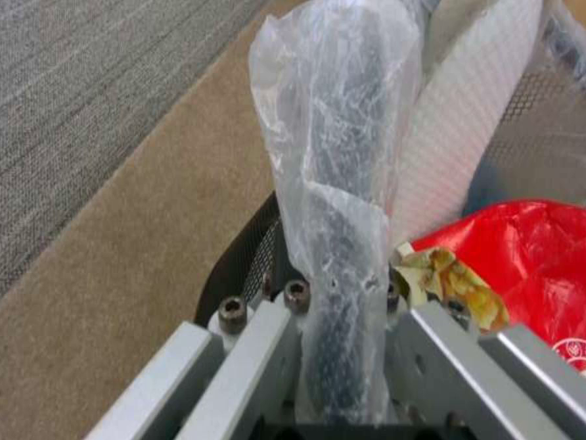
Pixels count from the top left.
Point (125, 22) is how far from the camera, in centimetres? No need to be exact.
59 centimetres
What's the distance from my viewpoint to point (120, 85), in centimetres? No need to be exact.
52 centimetres
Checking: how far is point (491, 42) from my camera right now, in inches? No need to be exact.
4 inches
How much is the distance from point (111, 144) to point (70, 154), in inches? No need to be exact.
2 inches
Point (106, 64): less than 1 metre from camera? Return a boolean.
true
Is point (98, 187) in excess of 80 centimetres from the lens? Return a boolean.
false
